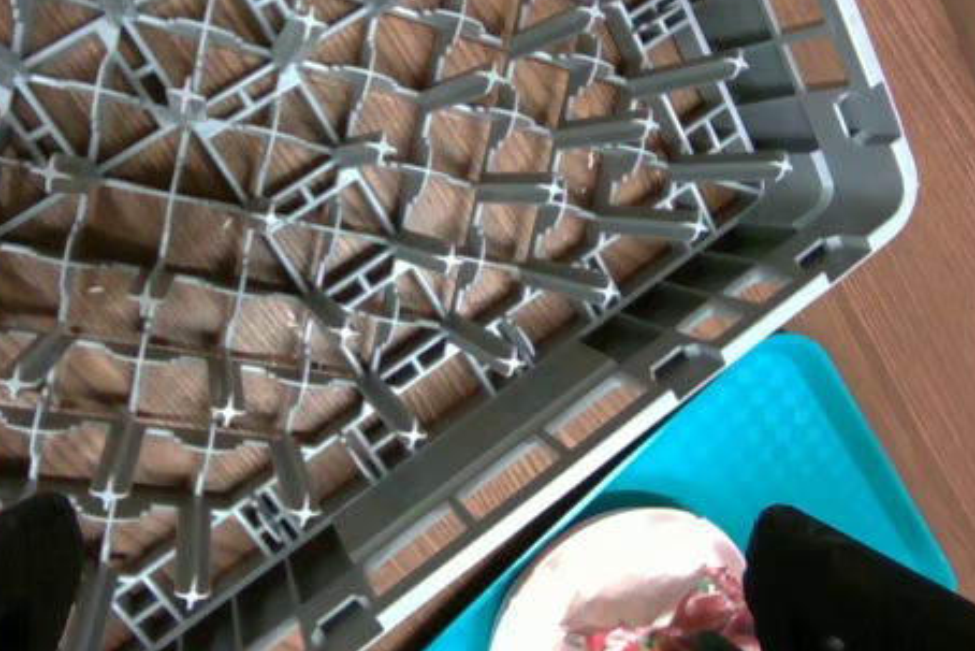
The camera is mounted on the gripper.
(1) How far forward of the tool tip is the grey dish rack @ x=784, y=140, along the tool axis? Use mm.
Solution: 306
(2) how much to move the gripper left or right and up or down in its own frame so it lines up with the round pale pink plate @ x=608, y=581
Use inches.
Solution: right: 4.5 / down: 10.3
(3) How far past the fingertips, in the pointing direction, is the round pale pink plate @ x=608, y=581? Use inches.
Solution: 8.6
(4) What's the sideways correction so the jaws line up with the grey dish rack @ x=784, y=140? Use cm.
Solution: right: 20.2
